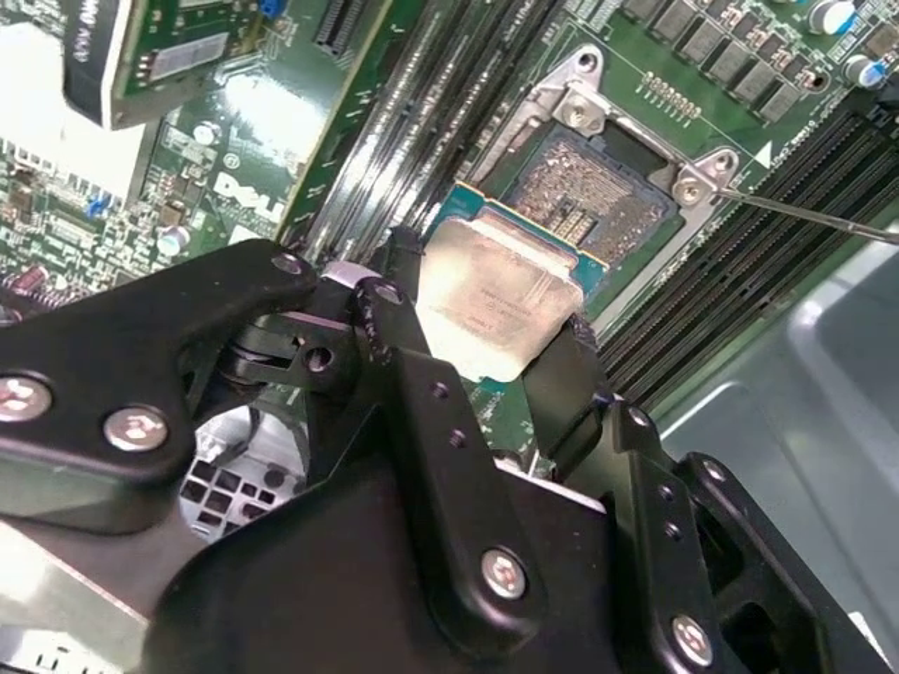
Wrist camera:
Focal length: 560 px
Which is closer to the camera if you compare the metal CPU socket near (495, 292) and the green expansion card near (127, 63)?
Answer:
Should be the green expansion card.
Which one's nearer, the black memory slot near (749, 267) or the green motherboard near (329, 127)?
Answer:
It looks like the green motherboard is nearer.
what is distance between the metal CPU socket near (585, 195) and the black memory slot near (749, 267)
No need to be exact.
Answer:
That's roughly 7 cm.
